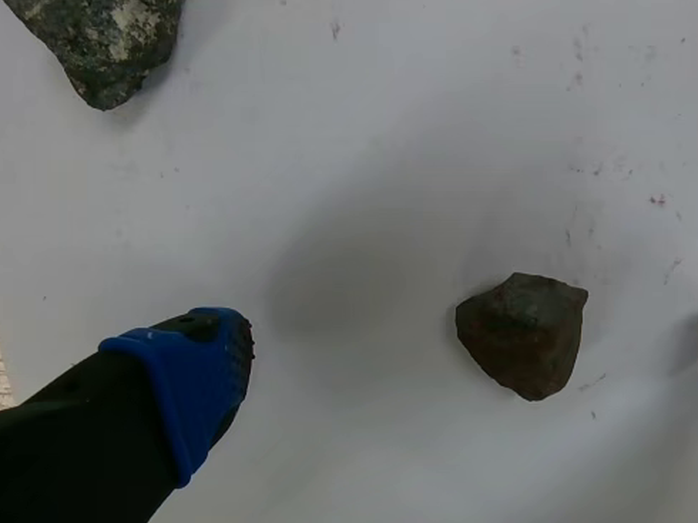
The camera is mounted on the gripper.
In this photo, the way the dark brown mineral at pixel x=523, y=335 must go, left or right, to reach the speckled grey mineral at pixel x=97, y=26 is left.
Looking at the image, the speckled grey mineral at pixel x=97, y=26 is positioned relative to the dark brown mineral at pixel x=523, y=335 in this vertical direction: up.
